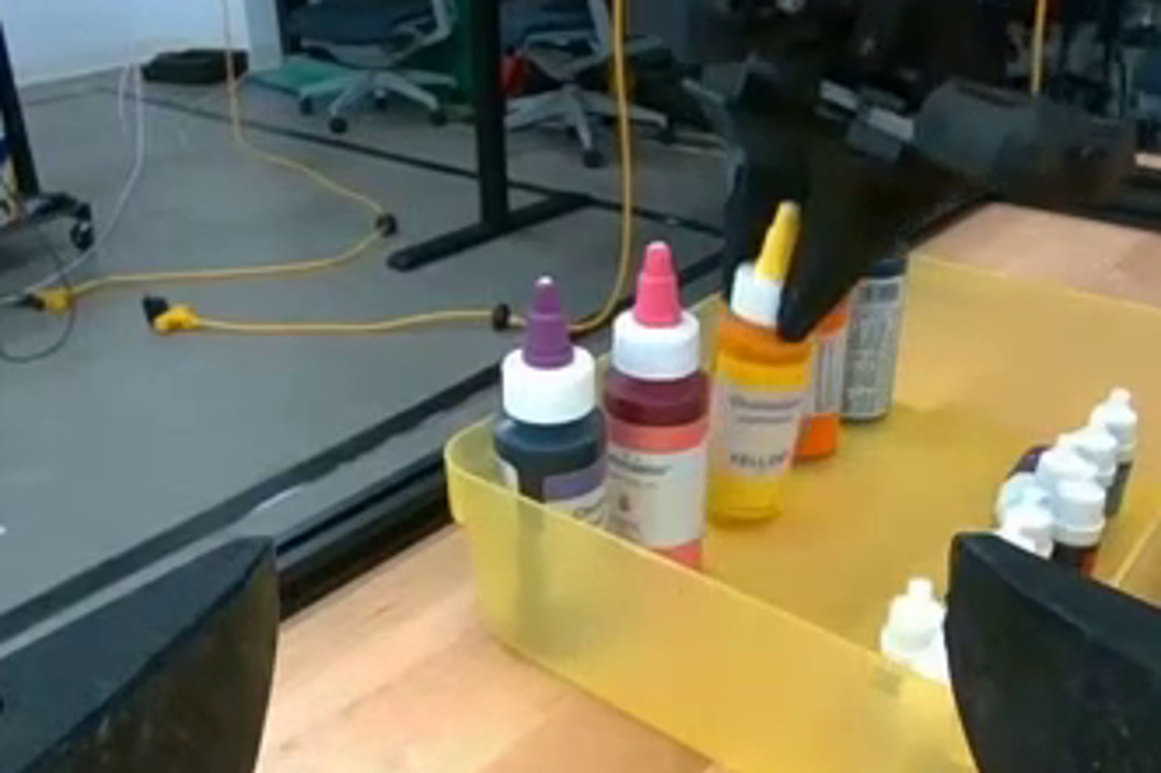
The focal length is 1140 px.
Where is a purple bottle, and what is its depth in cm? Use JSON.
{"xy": [554, 424], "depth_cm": 33.6}
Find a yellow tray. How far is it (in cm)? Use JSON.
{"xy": [725, 648], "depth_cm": 30.2}
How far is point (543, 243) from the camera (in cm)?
328.0
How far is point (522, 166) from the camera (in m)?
3.859
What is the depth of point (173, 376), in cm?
256.6
